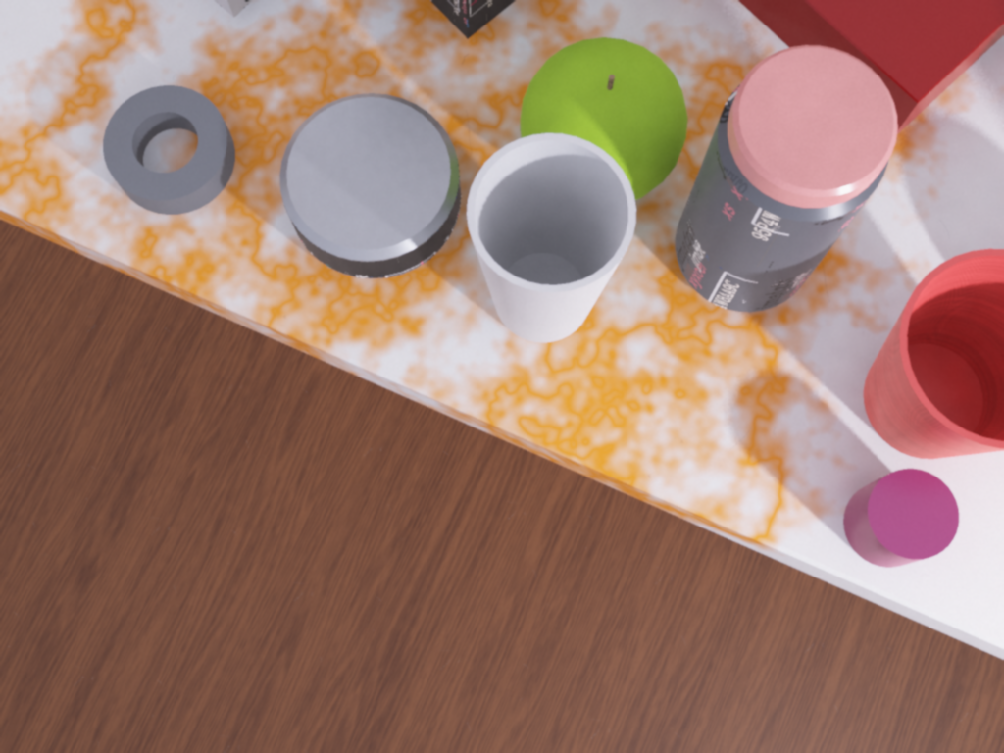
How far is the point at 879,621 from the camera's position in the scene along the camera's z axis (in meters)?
1.210

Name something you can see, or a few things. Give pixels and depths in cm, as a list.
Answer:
- cylinder [901,519]: 53.7 cm

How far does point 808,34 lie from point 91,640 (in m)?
0.916

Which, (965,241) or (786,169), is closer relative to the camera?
(786,169)

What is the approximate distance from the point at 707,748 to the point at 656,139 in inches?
31.04

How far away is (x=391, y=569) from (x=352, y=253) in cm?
69.6

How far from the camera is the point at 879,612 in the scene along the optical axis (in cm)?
121.2

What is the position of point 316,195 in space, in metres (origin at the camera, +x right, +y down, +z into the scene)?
(-0.087, -0.085, 0.578)

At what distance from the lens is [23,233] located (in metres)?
1.304

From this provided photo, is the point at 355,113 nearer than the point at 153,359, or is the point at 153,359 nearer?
the point at 355,113

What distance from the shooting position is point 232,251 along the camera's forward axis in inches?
23.94

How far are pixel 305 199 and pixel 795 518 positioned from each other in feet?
0.896

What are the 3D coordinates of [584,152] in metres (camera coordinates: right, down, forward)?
(0.034, -0.091, 0.504)

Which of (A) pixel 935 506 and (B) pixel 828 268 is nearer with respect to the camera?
(A) pixel 935 506

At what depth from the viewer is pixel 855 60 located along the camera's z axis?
47.0 centimetres

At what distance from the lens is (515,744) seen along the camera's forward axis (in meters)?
1.182

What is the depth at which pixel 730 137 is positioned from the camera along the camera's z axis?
0.472m

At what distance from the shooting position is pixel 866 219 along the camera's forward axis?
2.009ft
